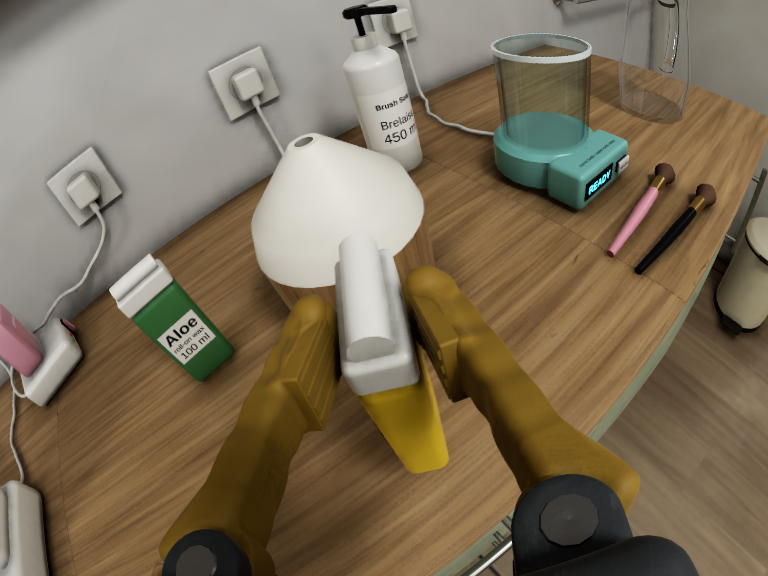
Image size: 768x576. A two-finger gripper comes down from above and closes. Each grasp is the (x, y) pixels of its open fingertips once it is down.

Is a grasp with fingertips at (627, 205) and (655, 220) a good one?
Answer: Yes

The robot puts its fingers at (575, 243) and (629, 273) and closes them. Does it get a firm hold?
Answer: No

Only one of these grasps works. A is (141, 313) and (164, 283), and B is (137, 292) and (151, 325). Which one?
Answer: B

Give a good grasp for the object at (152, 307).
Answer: [[121, 320], [188, 276]]

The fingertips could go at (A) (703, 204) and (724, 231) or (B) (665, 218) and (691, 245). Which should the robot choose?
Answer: B

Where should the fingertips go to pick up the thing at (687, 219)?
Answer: [[664, 223], [690, 242]]

